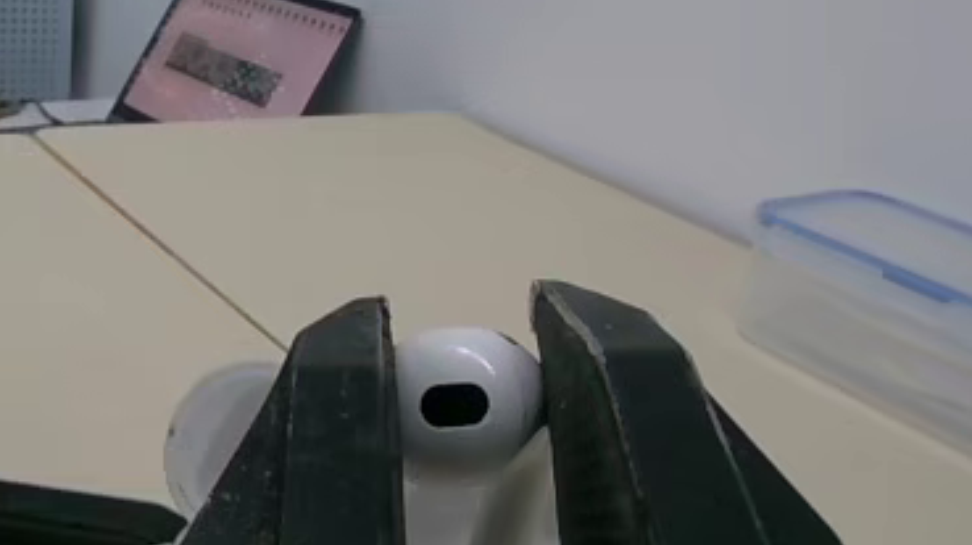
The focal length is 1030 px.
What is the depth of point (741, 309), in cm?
56.2
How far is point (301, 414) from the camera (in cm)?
7.4
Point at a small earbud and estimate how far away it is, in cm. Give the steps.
Location: (467, 383)
Opposite edges: (468, 330), (468, 480)
Apparent span = 480 - 330 = 150 px
Real span: about 1.4 cm
Distance from the camera = focal length * real span / apparent span = 1030 * 1.4 / 150 = 9.6 cm
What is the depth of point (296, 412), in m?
0.075
